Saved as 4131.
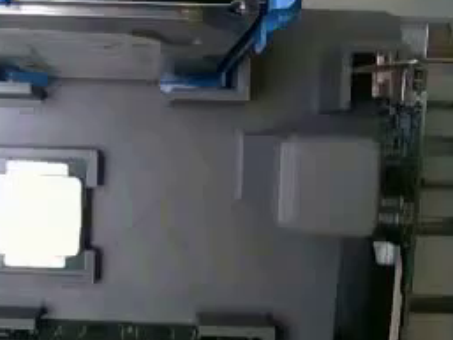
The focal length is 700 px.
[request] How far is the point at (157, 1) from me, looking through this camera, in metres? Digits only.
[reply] 0.184
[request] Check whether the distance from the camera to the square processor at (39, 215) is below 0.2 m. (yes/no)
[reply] No
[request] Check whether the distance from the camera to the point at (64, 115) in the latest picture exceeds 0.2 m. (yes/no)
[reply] Yes
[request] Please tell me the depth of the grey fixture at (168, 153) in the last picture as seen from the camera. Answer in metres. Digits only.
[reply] 0.335
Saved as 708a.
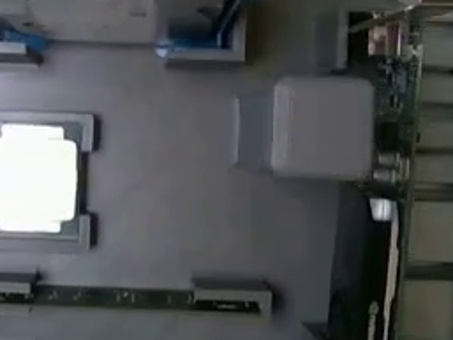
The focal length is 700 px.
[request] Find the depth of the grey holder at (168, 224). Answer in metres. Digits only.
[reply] 0.336
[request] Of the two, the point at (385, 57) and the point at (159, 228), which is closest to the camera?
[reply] point at (385, 57)
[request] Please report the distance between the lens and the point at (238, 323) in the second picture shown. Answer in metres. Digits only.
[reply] 0.342
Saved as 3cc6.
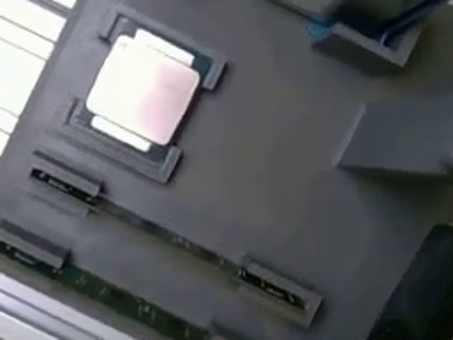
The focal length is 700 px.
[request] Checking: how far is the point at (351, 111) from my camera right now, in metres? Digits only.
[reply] 0.338
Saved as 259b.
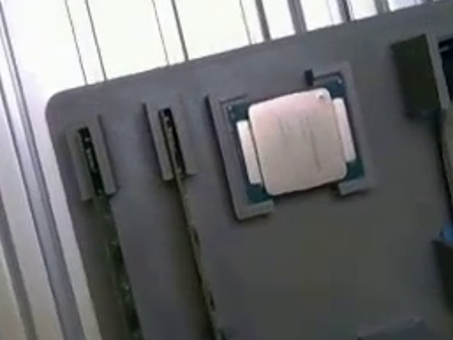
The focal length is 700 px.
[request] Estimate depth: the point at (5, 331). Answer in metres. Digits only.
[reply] 0.320
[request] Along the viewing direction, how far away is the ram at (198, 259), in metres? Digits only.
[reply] 0.318
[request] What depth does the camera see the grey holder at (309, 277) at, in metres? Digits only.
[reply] 0.332
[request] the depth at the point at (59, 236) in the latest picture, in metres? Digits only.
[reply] 0.321
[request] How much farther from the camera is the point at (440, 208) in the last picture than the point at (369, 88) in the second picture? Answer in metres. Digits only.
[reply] 0.136
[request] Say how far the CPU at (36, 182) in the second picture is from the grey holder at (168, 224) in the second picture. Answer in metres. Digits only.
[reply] 0.067
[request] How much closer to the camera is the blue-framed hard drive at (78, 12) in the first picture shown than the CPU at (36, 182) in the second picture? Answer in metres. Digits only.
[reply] 0.130
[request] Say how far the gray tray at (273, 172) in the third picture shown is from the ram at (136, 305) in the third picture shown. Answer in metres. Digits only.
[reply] 0.091
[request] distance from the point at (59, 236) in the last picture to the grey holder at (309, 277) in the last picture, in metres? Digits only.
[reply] 0.119
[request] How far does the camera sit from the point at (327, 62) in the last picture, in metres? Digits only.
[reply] 0.330
